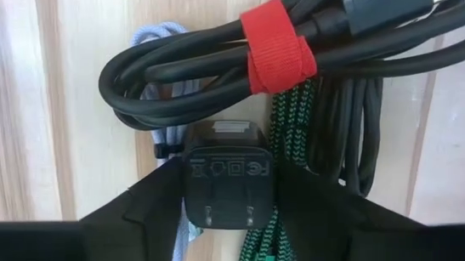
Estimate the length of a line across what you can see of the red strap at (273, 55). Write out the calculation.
Actual size ≈ 2.8 cm
Edges: (250, 9), (290, 88)
Size in the image = √((290 - 250)² + (88 - 9)²) = 89 px
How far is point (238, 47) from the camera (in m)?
0.081
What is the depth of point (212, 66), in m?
0.082
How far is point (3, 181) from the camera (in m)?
0.147
